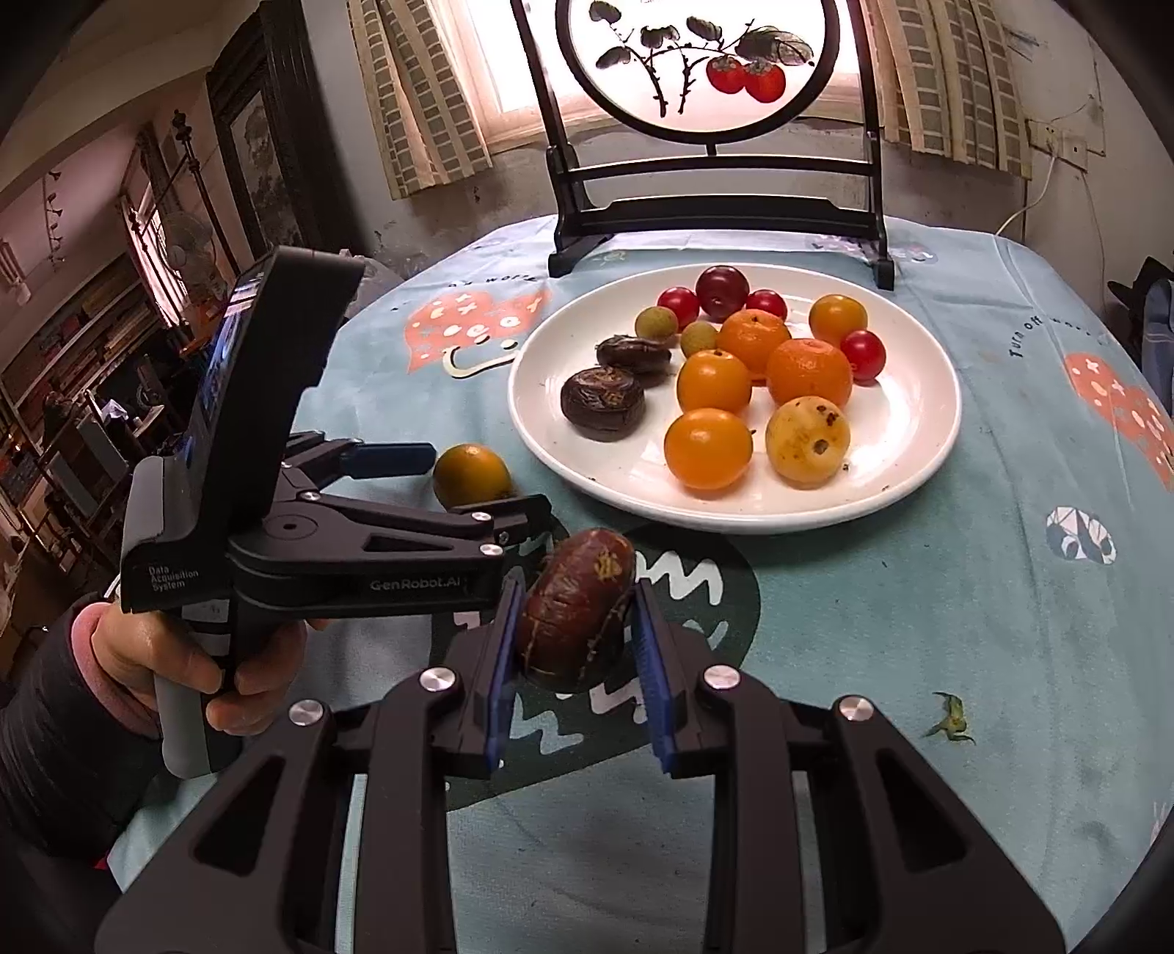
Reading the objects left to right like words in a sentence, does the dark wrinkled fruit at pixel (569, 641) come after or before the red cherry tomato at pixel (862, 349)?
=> Before.
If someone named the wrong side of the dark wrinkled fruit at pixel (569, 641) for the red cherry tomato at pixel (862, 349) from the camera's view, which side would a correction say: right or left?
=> Right.
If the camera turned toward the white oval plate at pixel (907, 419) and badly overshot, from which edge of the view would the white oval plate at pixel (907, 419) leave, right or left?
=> Left.
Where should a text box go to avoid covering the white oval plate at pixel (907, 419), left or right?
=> Left.
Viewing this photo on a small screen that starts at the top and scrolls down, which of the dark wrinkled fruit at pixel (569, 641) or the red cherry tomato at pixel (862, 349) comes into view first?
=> The red cherry tomato.
